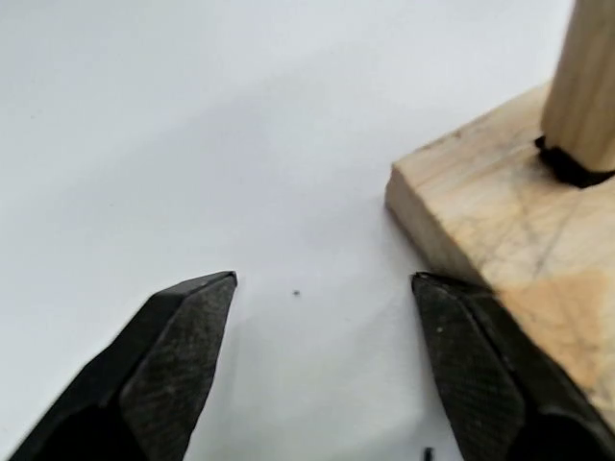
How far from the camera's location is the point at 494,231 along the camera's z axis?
0.251 ft

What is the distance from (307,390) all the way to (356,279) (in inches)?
1.58

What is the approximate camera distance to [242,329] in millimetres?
103

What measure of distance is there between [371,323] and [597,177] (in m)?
0.07

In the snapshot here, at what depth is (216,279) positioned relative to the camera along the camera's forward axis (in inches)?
3.37

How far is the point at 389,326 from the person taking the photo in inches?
3.83

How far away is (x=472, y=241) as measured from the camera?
0.08 m

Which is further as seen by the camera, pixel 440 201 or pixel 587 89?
pixel 440 201

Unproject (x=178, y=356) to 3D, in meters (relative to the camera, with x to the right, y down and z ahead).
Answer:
(-0.031, 0.023, 0.065)

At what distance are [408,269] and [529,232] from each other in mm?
38

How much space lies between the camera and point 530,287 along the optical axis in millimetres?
70

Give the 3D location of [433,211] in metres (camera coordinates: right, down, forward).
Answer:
(0.033, -0.012, 0.083)

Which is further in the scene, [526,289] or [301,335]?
[301,335]

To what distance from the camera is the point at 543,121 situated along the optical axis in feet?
0.25

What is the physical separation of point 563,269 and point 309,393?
0.08 metres

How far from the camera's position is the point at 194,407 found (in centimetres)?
7.2

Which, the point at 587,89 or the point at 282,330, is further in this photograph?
the point at 282,330

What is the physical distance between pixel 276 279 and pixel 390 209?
5.1 cm

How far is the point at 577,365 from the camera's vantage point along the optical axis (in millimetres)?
62

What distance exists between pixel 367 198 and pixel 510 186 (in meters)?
0.05

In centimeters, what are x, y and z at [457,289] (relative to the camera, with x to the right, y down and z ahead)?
(3.6, 0.9, 7.4)
